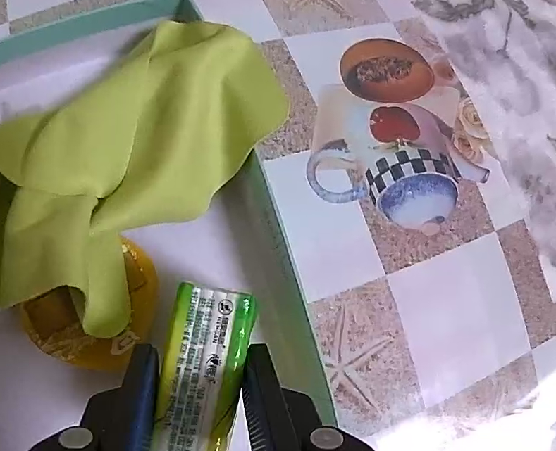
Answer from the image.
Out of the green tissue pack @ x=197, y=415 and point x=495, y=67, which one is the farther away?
point x=495, y=67
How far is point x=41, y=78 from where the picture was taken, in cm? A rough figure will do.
17
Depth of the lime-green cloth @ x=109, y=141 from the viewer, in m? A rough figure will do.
0.15
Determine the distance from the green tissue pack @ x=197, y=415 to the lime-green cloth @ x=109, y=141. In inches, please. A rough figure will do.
4
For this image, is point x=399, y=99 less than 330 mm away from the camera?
Yes.
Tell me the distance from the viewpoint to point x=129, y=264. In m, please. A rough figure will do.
0.14
